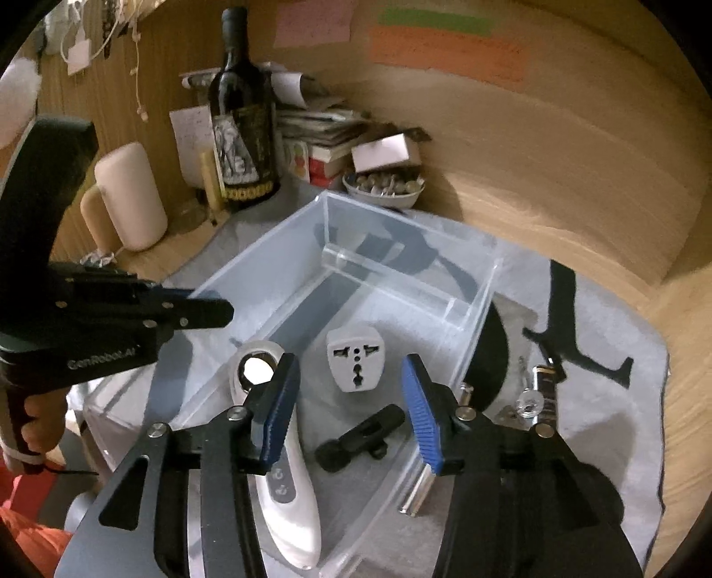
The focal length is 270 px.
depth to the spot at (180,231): 14 inches
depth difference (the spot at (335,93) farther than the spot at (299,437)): 7 inches
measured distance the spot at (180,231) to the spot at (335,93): 12 inches
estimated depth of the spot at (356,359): 7 inches
